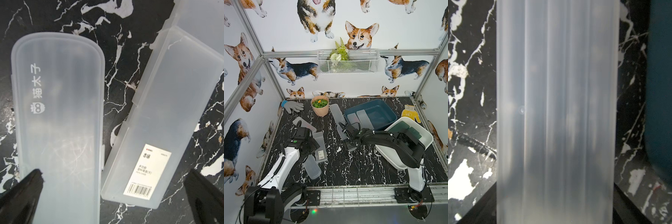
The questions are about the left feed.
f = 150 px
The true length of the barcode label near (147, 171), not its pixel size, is 54 mm.
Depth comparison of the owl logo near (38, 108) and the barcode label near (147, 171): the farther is the barcode label.
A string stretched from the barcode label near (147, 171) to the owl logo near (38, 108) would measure 120 mm.
